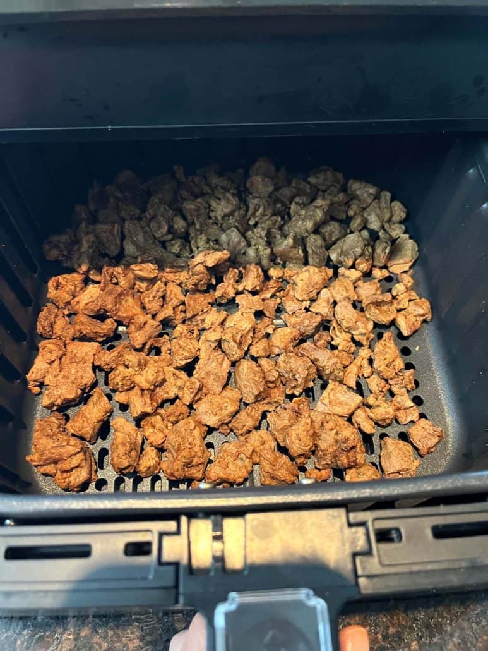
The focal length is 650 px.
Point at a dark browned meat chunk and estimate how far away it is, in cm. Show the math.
Pixel: (61, 454)
Edge pixels: (36, 421), (84, 484)
Size in the image = sqrt((84 - 36)^2 + (484 - 421)^2) = 79 px
True size: about 3.8 cm
Distance from the camera = focal length * true size / size in the image = 650 * 3.8 / 79 = 31.3 cm
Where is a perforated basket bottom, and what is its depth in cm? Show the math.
Pixel: (422, 394)
Edge pixels: (21, 466), (447, 388)
Size in the image = sqrt((447 - 21)^2 + (466 - 388)^2) = 433 px
True size: about 21.9 cm
Distance from the camera = focal length * true size / size in the image = 650 * 21.9 / 433 = 32.9 cm
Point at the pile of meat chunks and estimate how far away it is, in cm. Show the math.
Pixel: (225, 371)
Edge pixels: (29, 371), (410, 371)
Size in the image = 410 - 29 = 381 px
True size: about 19.2 cm
Distance from the camera = focal length * true size / size in the image = 650 * 19.2 / 381 = 32.8 cm
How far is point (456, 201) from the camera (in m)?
0.33
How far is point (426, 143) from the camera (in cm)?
33.4
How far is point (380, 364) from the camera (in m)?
0.34
